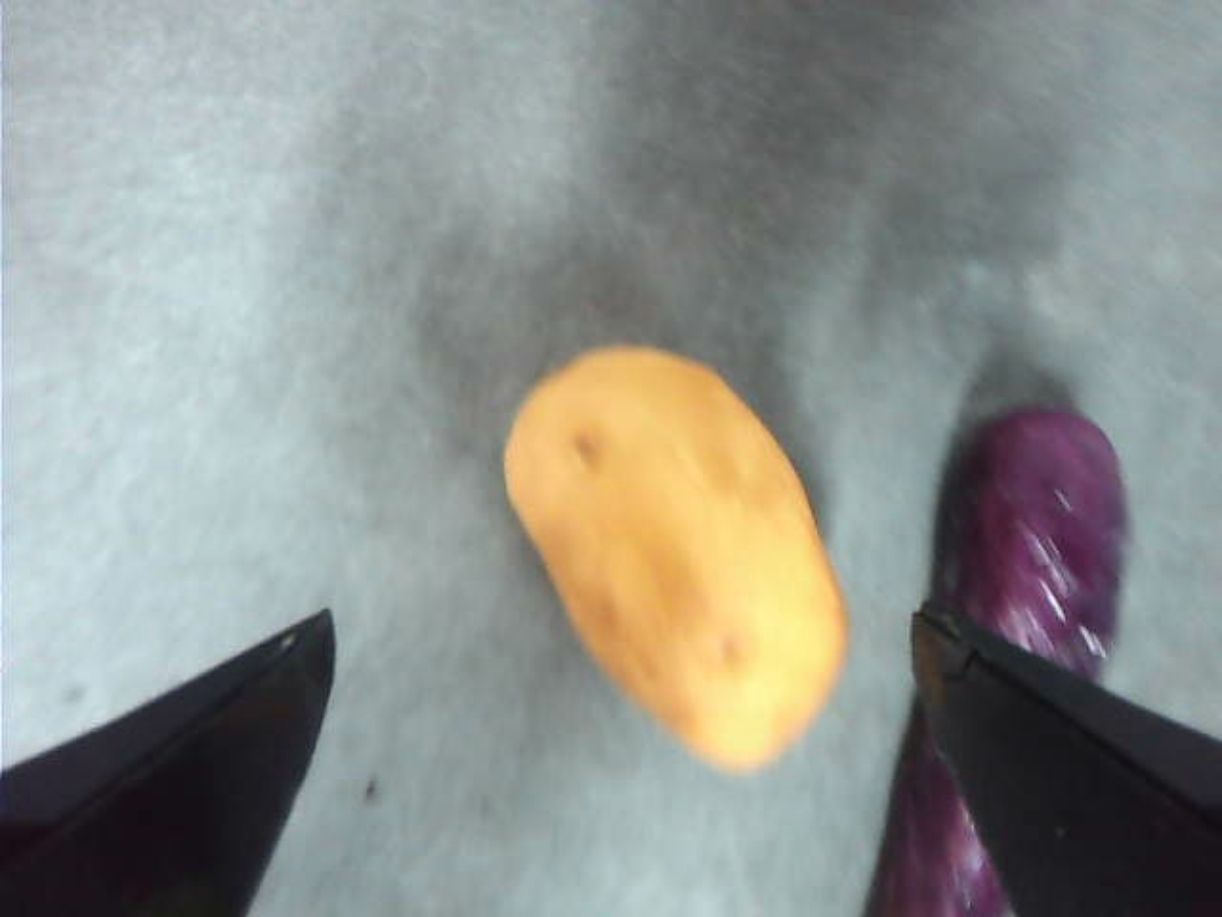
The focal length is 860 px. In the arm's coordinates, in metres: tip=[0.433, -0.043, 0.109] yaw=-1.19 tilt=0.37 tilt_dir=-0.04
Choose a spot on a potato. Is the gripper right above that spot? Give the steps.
Potato: at (673, 549)
Going straight down, the gripper lands at: (590, 587)
Offset right in the picture ≈ 0.016 m
Offset up in the picture ≈ 0.009 m
Picture right, in the arm's axes = (cos(yaw), sin(yaw)) = (cos(-1.19), sin(-1.19)) = (0.372, -0.928)
Picture up, in the arm's axes = (-sin(yaw), cos(yaw)) = (0.928, 0.372)
Move = offset right × picture right + offset up × picture up = 0.016 × (0.372, -0.928) + 0.009 × (0.928, 0.372) = (0.014, -0.012) m
Goal = tip + move = (0.433, -0.043) + (0.014, -0.012) = (0.447, -0.055) m
Length of the move = √(0.014² + (-0.012)²) = 0.018 m
Lined up (within 0.02 m)? 0.018 < 0.02, so yes
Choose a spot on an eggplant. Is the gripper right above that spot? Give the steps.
Eggplant: at (1022, 564)
Going straight down, the gripper lands at: (590, 587)
Offset right in the picture ≈ 0.105 m
Offset up in the picture ≈ 0.000 m
Picture right, in the arm's axes = (cos(yaw), sin(yaw)) = (cos(-1.19), sin(-1.19)) = (0.372, -0.928)
Picture up, in the arm's axes = (-sin(yaw), cos(yaw)) = (0.928, 0.372)
Move = offset right × picture right + offset up × picture up = 0.105 × (0.372, -0.928) + 0.000 × (0.928, 0.372) = (0.039, -0.097) m
Goal = tip + move = (0.433, -0.043) + (0.039, -0.097) = (0.472, -0.140) m
Length of the move = √(0.039² + (-0.097)²) = 0.105 m
Lined up (within 0.02 m)? 0.105 ≥ 0.02, so no
